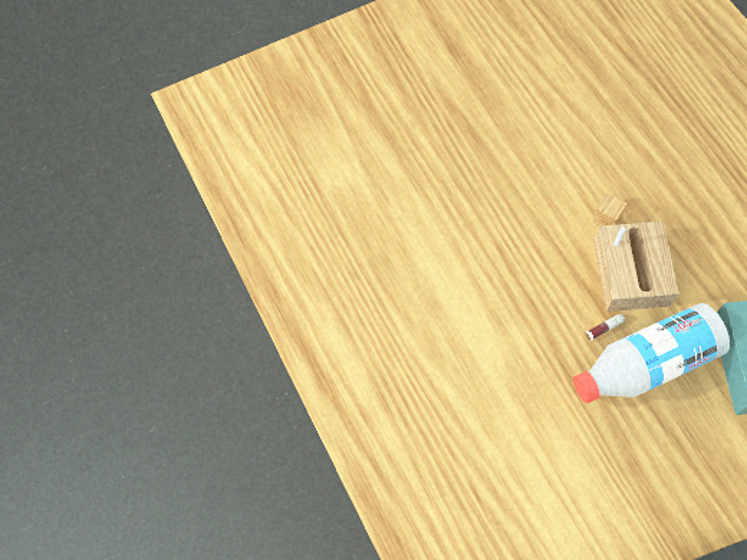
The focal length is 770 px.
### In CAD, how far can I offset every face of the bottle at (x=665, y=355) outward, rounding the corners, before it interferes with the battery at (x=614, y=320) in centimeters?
2.5 centimeters

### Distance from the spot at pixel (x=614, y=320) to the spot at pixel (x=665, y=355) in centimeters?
8.1 centimeters

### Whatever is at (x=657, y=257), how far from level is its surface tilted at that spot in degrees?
0 deg

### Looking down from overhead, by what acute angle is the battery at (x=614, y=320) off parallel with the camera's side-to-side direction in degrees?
27 deg

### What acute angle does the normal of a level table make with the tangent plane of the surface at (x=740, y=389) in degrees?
1 deg

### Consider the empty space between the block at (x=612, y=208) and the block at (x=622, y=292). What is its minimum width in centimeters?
1.0 centimeters

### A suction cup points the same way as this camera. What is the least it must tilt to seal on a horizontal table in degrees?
26 deg

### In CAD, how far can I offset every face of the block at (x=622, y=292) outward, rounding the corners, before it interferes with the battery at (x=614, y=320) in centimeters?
0.6 centimeters

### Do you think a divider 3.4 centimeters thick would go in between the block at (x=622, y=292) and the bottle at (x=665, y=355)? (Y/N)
N

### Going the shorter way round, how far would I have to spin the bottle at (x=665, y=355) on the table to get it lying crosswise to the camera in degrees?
23 deg

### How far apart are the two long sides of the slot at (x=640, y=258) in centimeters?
1.4 centimeters

